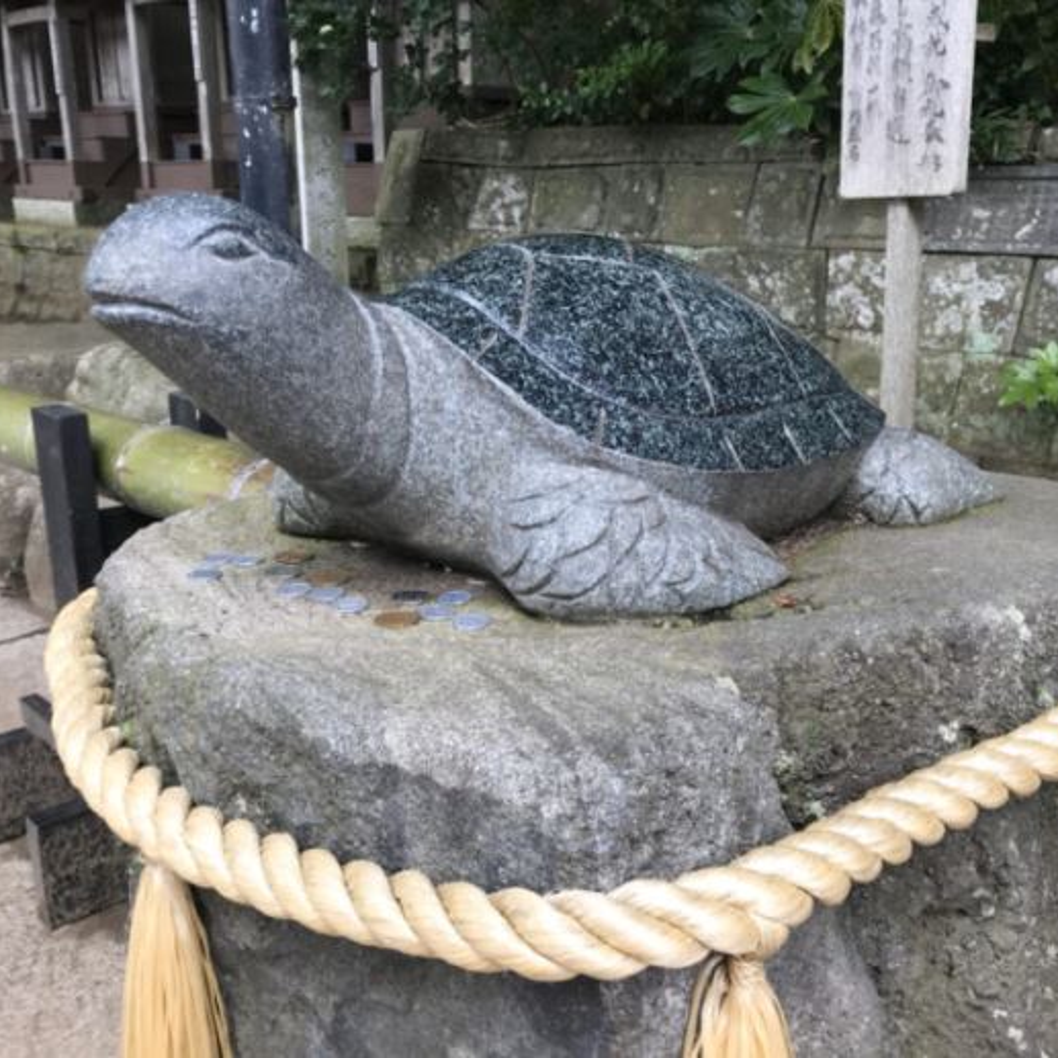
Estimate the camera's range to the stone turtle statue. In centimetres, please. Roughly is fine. 124 cm
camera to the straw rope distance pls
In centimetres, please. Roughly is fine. 105 cm
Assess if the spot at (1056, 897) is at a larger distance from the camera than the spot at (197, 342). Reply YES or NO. YES
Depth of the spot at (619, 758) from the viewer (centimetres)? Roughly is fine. 107 cm
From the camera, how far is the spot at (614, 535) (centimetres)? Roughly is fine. 122 cm
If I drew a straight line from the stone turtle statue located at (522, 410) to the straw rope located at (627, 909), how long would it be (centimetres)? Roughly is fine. 35 cm
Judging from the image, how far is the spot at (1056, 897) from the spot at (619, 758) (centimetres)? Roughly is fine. 42 cm
